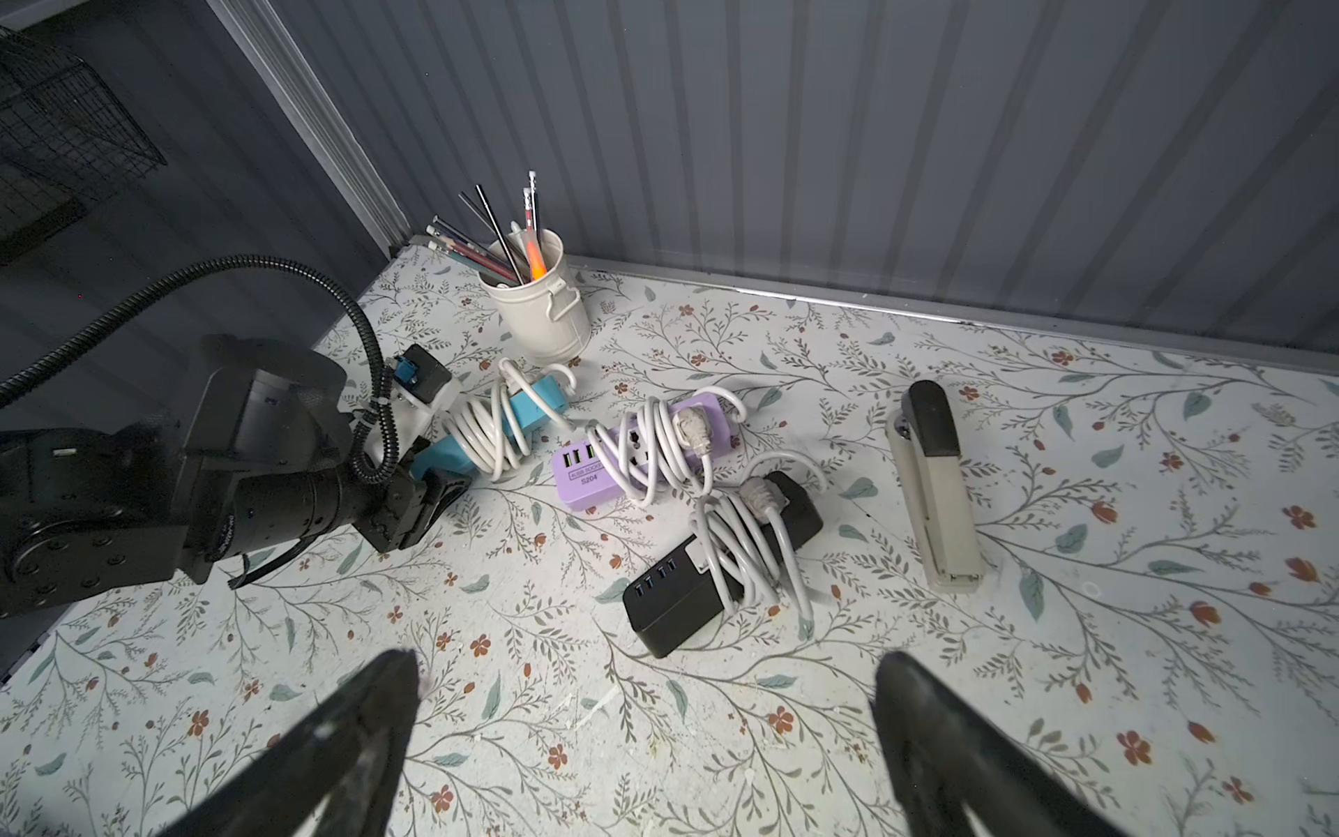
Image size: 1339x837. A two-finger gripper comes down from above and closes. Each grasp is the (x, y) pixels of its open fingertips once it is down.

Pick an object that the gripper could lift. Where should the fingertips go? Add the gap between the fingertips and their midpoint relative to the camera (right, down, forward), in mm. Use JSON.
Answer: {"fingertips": [[893, 483], [978, 476]], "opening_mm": 63, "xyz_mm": [228, 51, 373]}

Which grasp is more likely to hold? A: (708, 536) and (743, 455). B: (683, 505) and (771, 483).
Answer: B

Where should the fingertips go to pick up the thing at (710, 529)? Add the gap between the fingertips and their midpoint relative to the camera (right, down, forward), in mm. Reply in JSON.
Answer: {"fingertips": [[616, 502], [721, 473]], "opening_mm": 90, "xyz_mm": [16, 59, 390]}

